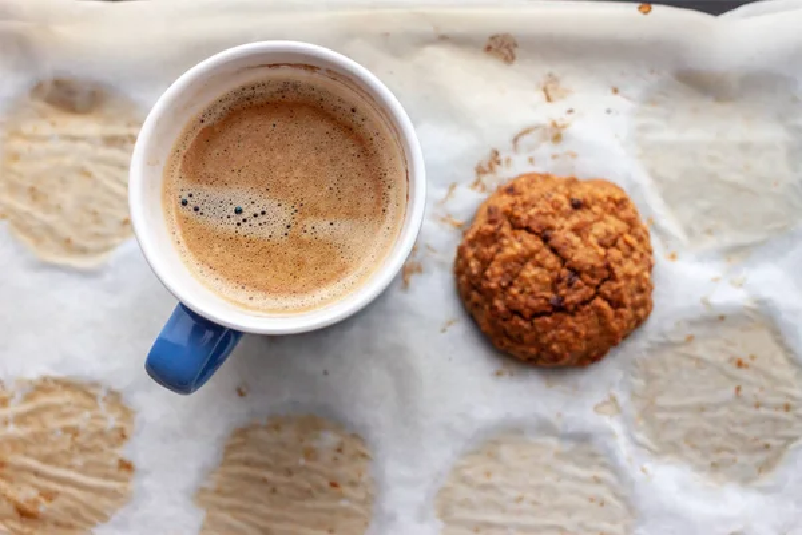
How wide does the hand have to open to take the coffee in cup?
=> 7.5 centimeters
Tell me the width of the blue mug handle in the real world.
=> 2.0 centimeters
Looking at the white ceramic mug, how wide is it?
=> 8.3 centimeters
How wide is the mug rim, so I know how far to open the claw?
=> 8.5 centimeters
